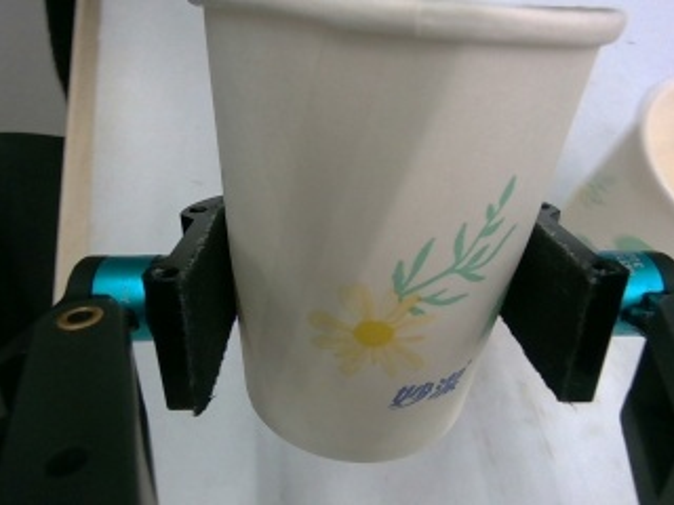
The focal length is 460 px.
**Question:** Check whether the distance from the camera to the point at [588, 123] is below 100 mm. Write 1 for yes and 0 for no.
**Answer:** 0

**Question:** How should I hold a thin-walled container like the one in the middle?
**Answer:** Grip it gently around the sides so that its thin wall doesn't buckle.

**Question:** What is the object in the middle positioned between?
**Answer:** The paper cup is between the two black jaws of the gripper.

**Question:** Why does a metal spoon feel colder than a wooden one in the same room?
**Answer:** Metal conducts heat away from your hand faster than wood does.

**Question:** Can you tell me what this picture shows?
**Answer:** A gripper with black jaws holds a white paper cup printed with a yellow flower and green leaves above a pale surface, with another cup partly visible at the right.

